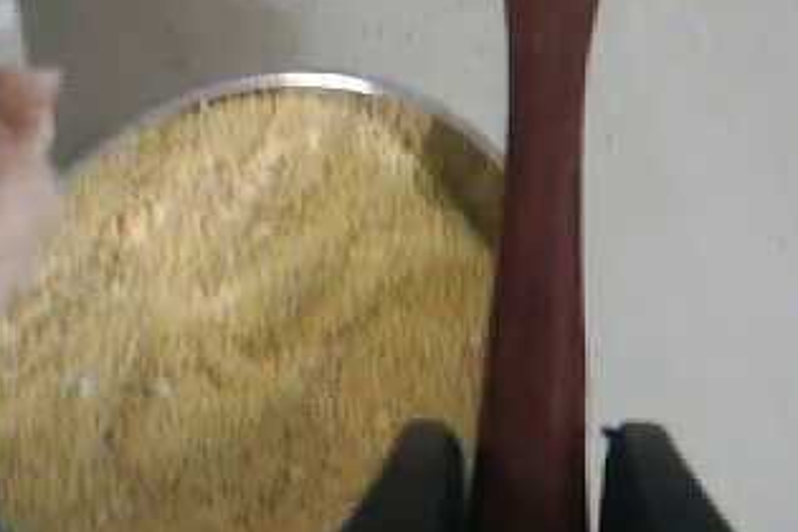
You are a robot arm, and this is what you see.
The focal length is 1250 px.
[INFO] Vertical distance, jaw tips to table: 0.206 m
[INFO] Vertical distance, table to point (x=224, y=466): 0.038 m
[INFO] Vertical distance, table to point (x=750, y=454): 0.000 m
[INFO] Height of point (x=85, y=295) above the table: 0.050 m
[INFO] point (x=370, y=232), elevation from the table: 0.044 m
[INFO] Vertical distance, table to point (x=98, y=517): 0.044 m
